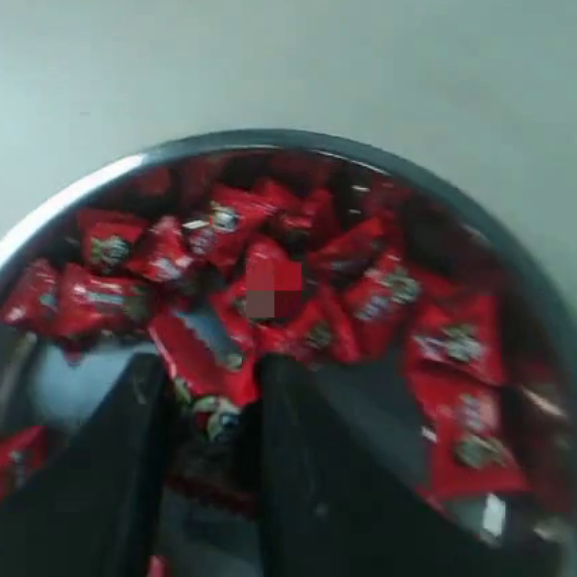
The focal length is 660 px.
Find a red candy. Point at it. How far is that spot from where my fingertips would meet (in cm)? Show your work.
Where the fingertips would meet: at (215, 401), depth ≈ 12.0 cm
Red candy: at (456, 330), depth ≈ 23.6 cm
Ahead = object depth - fingertip depth = 23.6 - 12.0 = 11.6 cm
Right of the fingertips ≈ 8.4 cm
Down from the fingertips ≈ 0.5 cm
Total distance = √(ahead² + right² + down²) = √(11.6² + 8.4² + 0.5²) = 14.3 cm
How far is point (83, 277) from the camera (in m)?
0.261
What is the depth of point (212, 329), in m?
0.268
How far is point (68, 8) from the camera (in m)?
0.329
